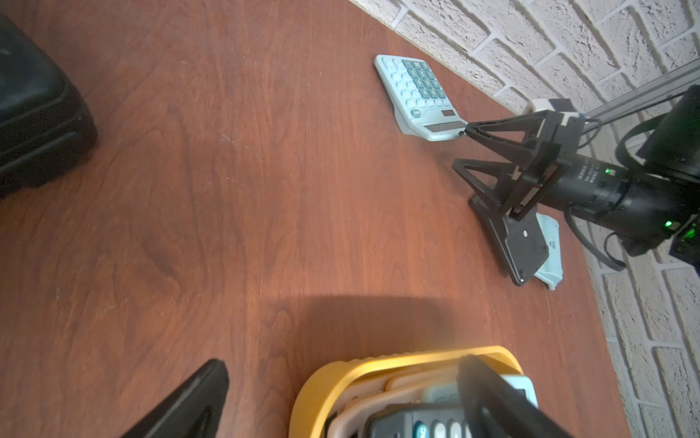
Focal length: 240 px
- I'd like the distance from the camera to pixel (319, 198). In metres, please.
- 0.256 m
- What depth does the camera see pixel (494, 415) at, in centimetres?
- 7.0 cm
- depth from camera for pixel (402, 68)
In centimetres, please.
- 36.0 cm
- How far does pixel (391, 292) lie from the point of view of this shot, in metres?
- 0.275 m
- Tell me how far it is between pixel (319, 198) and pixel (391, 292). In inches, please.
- 4.9 in
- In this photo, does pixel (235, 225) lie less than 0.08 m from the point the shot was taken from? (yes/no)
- no
